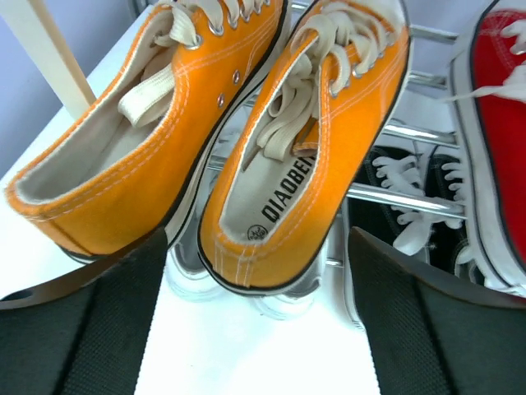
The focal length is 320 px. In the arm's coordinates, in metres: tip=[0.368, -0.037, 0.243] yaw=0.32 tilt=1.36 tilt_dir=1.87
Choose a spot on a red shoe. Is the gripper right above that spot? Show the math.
Red shoe: at (500, 123)
Where the gripper would land: (256, 238)
Gap right in the image ≈ 0.149 m
Gap up in the image ≈ 0.077 m
Image right, in the arm's axes = (cos(yaw), sin(yaw)) = (cos(0.32), sin(0.32)) = (0.949, 0.315)
Image up, in the arm's axes = (-sin(yaw), cos(yaw)) = (-0.315, 0.949)
Move = gap right × image right + gap up × image up = 0.149 × (0.949, 0.315) + 0.077 × (-0.315, 0.949) = (0.117, 0.120) m
Goal = tip + move = (0.368, -0.037) + (0.117, 0.120) = (0.485, 0.083) m
Distance to move = √(0.117² + 0.120²) = 0.168 m
Lined up (within 0.02 m)? 0.168 ≥ 0.02, so no
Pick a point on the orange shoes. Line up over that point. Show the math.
Orange shoes: at (304, 156)
Where the gripper would land: (256, 238)
Gap right in the image ≈ 0.025 m
Gap up in the image ≈ 0.044 m
Image right, in the arm's axes = (cos(yaw), sin(yaw)) = (cos(0.32), sin(0.32)) = (0.949, 0.315)
Image up, in the arm's axes = (-sin(yaw), cos(yaw)) = (-0.315, 0.949)
Move = gap right × image right + gap up × image up = 0.025 × (0.949, 0.315) + 0.044 × (-0.315, 0.949) = (0.010, 0.050) m
Goal = tip + move = (0.368, -0.037) + (0.010, 0.050) = (0.378, 0.013) m
Distance to move = √(0.010² + 0.050²) = 0.051 m
Lined up to begin with (within 0.02 m)? 0.051 ≥ 0.02, so no
